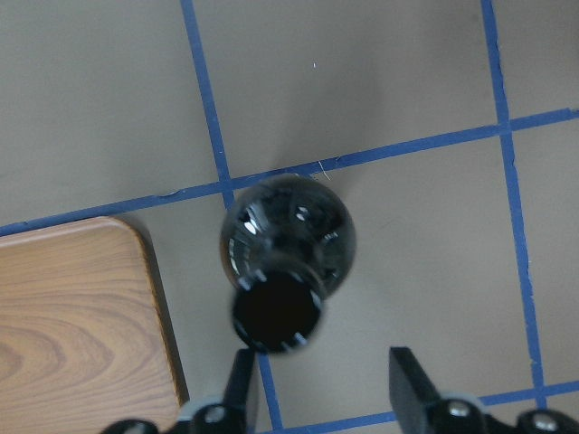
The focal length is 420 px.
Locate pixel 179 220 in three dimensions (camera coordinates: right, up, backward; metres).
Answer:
(-0.104, -0.005, -0.376)

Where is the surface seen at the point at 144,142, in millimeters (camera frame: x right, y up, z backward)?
(-133, 63, -369)

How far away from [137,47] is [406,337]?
0.349 meters

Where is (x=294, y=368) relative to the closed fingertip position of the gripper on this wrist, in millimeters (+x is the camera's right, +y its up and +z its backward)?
(-11, -83, -228)

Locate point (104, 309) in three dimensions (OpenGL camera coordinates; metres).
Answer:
(-0.177, -0.089, -0.387)

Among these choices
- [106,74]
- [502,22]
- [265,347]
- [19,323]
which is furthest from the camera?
[19,323]

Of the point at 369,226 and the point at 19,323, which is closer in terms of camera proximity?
the point at 369,226

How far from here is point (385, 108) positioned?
354mm

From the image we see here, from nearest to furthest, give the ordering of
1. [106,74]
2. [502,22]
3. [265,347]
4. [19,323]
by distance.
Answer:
[265,347]
[502,22]
[106,74]
[19,323]

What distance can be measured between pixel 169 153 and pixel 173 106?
41 millimetres

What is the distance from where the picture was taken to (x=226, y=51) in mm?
355

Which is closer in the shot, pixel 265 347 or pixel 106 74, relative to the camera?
pixel 265 347

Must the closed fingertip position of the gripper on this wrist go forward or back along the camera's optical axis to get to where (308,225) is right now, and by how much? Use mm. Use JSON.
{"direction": "forward", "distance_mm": 50}

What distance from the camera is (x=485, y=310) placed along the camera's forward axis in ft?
1.217

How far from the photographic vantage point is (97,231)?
14.89 inches

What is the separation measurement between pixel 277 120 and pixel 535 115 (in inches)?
8.51

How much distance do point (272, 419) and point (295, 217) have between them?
26.8 cm

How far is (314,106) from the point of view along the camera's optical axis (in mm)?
357

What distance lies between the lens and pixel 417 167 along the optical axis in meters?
0.359

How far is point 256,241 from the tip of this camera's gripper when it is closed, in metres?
0.070

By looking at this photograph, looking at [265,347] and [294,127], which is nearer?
[265,347]

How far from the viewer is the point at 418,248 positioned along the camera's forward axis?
0.367 meters

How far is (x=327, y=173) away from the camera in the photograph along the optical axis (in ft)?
1.192

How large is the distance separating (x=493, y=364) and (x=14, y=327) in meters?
0.448

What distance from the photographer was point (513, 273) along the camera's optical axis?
0.366 m

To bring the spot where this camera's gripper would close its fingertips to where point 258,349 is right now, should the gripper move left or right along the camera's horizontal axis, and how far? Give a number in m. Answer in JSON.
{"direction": "left", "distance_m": 0.024}

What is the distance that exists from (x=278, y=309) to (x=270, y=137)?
9.26 inches
